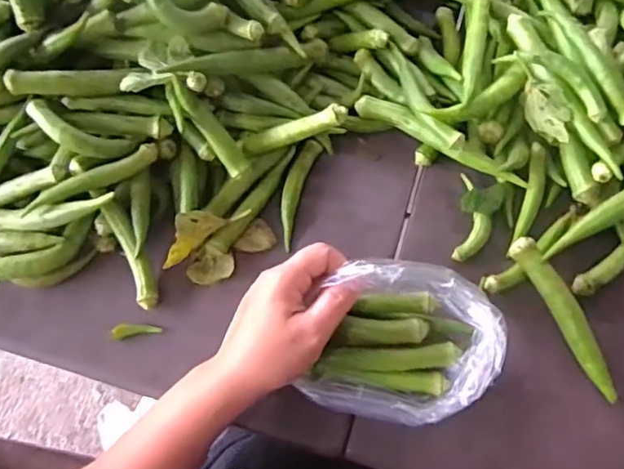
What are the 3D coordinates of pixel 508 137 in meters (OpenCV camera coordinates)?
(0.169, -0.083, 0.500)

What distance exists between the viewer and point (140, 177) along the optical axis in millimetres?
490

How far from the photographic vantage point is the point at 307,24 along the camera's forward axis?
53.1cm

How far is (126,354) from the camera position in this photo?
0.478 meters

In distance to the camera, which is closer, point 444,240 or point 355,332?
point 355,332

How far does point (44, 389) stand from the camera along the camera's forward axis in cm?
117.7

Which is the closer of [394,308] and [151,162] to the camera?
[394,308]

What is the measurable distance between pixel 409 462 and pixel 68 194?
13.35 inches

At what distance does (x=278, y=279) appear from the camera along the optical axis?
1.364ft

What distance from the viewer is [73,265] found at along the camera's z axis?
0.496 metres

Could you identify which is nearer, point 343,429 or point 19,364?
point 343,429

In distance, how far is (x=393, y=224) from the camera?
1.675 feet

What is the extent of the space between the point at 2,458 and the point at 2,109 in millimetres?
467

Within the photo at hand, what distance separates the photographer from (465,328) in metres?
0.446

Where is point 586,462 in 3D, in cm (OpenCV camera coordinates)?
(20.9, 17.3, 44.2)

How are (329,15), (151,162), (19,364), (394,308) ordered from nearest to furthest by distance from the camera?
(394,308) → (151,162) → (329,15) → (19,364)

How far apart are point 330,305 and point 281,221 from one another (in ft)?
0.408

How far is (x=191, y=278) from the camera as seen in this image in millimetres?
491

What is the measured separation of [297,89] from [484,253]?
0.221 meters

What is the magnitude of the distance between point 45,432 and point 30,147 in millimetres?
862

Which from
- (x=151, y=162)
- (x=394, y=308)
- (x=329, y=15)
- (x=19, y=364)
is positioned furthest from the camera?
(x=19, y=364)

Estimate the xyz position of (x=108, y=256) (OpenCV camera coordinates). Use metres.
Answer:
(-0.175, 0.019, 0.507)

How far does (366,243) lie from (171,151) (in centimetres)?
18.3
